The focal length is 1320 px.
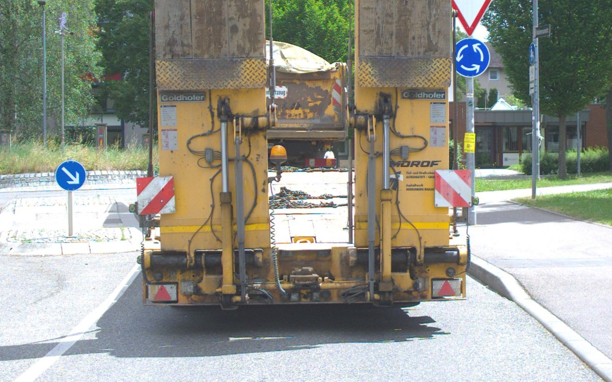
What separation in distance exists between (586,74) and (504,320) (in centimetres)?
2835

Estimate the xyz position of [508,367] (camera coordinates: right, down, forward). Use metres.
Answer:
(1.41, 1.22, 9.23)

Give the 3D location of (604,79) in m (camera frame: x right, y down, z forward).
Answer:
(8.80, -3.28, 39.07)

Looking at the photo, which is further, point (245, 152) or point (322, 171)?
point (322, 171)

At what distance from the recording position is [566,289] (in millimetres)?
12725

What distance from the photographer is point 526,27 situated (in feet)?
125

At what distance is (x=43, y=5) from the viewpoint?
61302 millimetres

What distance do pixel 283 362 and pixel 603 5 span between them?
30.1 m

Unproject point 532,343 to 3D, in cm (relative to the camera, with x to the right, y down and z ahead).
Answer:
(172, 115, 1006)

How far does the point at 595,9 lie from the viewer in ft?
123

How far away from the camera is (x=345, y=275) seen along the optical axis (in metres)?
10.3

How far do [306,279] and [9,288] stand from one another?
15.8 feet

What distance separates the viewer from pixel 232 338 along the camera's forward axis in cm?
1019

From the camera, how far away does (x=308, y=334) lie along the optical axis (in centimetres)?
1059

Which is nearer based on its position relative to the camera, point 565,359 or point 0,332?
point 565,359

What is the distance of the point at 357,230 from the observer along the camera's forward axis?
1089cm

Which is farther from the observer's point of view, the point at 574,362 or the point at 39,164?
the point at 39,164

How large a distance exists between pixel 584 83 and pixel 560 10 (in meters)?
2.42

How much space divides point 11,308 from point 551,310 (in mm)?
4875

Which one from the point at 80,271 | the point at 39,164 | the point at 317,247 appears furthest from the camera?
the point at 39,164

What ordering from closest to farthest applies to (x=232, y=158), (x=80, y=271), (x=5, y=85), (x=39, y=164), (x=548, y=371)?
1. (x=548, y=371)
2. (x=232, y=158)
3. (x=80, y=271)
4. (x=39, y=164)
5. (x=5, y=85)

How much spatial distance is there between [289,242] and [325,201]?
12.4 ft

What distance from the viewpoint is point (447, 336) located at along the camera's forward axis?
33.7 ft
